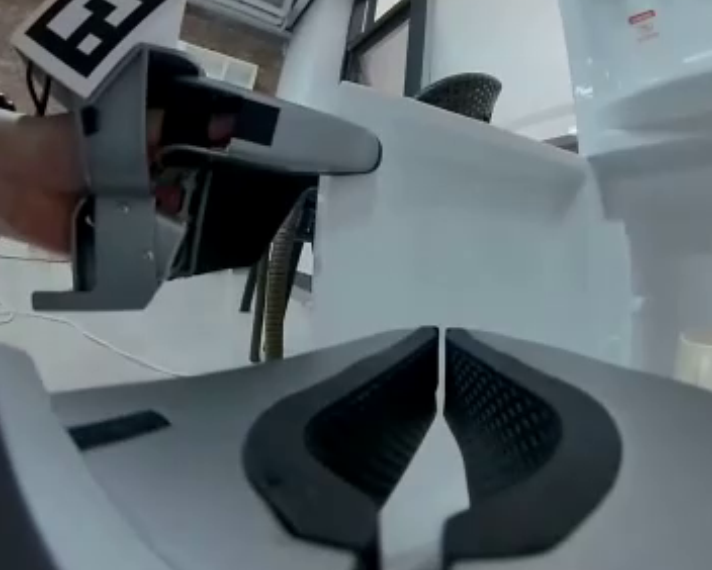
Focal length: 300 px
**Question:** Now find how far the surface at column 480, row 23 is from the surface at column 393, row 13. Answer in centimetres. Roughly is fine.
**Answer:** I get 84 cm.

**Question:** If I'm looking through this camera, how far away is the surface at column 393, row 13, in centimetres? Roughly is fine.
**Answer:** Close to 152 cm.

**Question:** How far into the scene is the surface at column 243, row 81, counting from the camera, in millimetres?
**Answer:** Looks like 2570 mm.

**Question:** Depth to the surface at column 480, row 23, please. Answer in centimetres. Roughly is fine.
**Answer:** It's 102 cm away.

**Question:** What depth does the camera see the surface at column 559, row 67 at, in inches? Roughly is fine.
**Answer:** It's roughly 29 in from the lens.

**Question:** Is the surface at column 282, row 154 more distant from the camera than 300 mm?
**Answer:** No.

